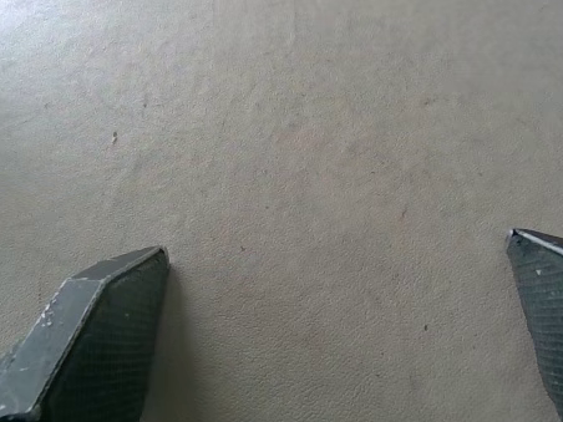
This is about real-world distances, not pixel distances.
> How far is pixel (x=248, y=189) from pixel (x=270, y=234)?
0.5 in
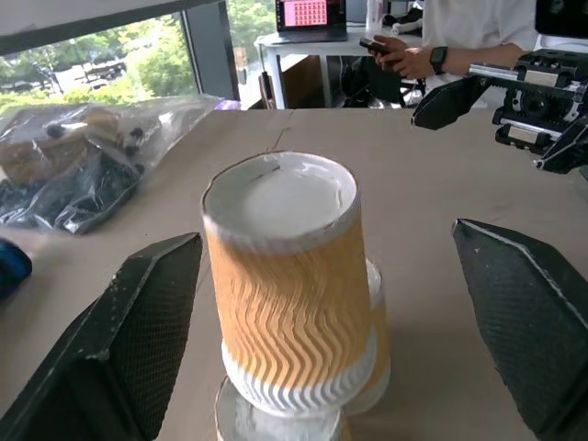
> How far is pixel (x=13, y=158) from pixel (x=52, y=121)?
2.6 in
